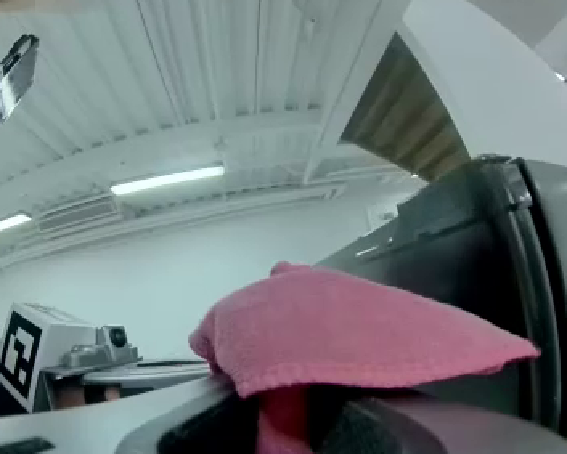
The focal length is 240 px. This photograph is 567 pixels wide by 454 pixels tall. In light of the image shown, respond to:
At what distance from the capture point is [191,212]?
10.514 ft

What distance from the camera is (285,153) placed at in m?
2.986

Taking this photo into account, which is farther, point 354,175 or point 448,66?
point 354,175

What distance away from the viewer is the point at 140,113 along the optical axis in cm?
187.1

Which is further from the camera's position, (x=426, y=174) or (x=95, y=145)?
(x=426, y=174)

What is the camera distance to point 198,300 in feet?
10.277

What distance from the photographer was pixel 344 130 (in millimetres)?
2545

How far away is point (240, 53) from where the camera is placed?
1.645 m

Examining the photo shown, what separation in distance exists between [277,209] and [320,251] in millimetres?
909

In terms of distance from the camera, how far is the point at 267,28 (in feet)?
4.884

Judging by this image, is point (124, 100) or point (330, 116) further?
point (330, 116)

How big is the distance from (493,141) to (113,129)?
2.816 metres

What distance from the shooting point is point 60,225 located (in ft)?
8.394

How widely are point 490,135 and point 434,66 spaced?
1.677 ft

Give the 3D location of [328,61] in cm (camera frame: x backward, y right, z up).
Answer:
(-186.8, 37.5, 140.1)

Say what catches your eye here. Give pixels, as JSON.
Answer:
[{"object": "cloth", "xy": [349, 329]}]

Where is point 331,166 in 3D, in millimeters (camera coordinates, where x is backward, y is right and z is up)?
(-3231, 643, 825)

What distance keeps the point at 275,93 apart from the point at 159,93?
0.997 m
